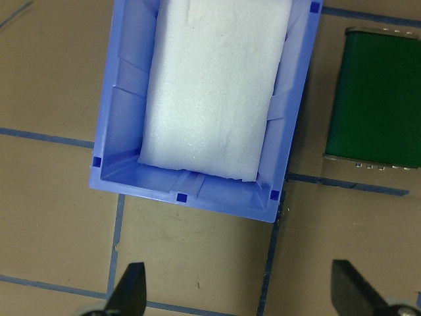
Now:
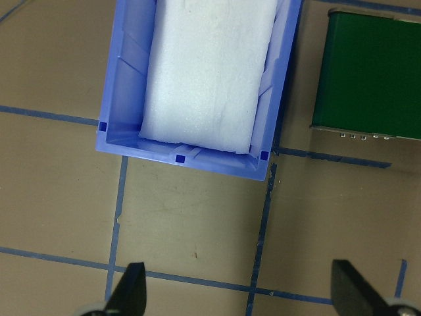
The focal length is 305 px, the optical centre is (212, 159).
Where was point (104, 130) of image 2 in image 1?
[98, 165]
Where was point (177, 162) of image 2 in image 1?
[178, 202]
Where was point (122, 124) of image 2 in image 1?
[118, 155]
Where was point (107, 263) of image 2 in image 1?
[105, 292]
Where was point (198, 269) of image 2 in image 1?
[200, 300]
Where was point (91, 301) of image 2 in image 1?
out of view
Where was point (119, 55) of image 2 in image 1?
[114, 84]
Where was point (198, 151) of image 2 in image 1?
[202, 180]
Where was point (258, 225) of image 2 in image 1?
[265, 255]
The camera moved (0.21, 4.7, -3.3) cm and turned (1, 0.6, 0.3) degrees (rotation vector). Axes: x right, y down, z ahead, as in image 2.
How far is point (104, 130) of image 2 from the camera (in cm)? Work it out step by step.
Same point in image 1: (98, 165)
Lens distortion: small
With the camera's turn undone = (98, 165) rotated by (-1, -0.6, -0.3) degrees = (94, 171)
Parallax in y = 171 − 130 = 41 px
Pixels from centre = 171 − 159 = 12 px
Depth = (focal length × move down − pixels from centre × move ahead) / parallax = (305 × 4.7 − 12 × (-3.3)) / 41 = (1433.5 − (-39.6)) / 41 = 1473.1 / 41 = 35.9 cm
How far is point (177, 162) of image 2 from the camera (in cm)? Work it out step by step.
Same point in image 1: (178, 202)
Lens distortion: small
With the camera's turn undone = (178, 202) rotated by (-1, -0.6, -0.3) degrees = (175, 208)
Parallax in y = 208 − 162 = 46 px
Pixels from centre = 208 − 159 = 49 px
Depth = (focal length × move down − pixels from centre × move ahead) / parallax = (305 × 4.7 − 49 × (-3.3)) / 46 = (1433.5 − (-161.7)) / 46 = 1595.2 / 46 = 34.7 cm
